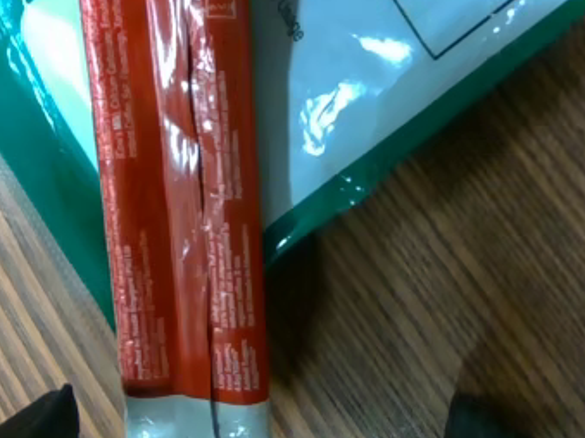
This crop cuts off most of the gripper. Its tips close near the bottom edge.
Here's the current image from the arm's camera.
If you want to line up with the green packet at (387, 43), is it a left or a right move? Right.
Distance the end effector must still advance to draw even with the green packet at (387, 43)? Around 5 mm.
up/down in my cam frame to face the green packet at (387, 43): Up.
